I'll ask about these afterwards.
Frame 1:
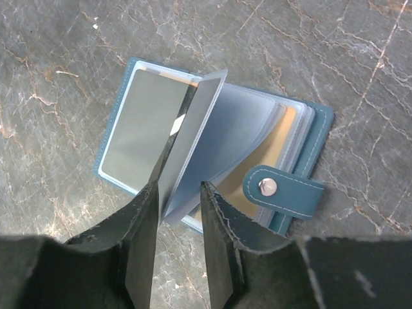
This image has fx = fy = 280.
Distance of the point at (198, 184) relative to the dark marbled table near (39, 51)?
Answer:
roughly 239 mm
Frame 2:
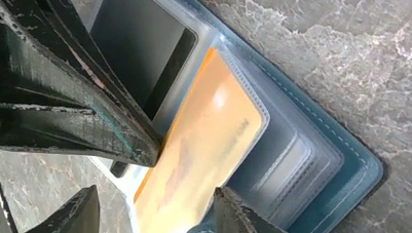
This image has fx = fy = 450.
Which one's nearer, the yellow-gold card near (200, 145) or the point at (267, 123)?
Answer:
the point at (267, 123)
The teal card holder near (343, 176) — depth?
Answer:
roughly 148 mm
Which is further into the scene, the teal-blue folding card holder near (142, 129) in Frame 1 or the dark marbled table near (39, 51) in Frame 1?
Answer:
the dark marbled table
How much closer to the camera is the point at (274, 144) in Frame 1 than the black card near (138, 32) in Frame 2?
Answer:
35 mm
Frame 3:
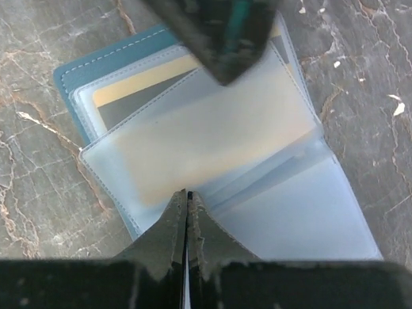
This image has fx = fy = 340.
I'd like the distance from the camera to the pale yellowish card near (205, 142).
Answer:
roughly 158 mm
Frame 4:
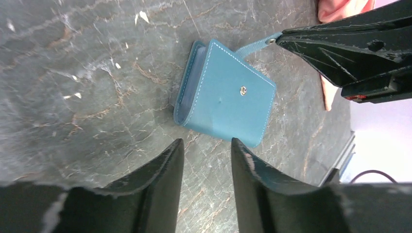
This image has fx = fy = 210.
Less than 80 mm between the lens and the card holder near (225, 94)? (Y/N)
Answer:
N
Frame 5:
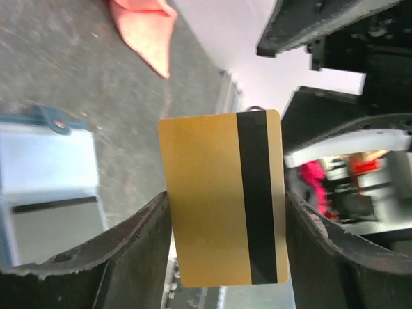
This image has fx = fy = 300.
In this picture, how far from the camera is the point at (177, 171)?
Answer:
roughly 138 mm
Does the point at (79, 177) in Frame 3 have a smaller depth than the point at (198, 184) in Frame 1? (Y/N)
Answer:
Y
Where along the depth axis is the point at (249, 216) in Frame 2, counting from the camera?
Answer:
roughly 112 mm
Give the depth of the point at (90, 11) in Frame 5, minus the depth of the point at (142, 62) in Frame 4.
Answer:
261 mm
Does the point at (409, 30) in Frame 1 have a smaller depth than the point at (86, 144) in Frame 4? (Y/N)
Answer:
N
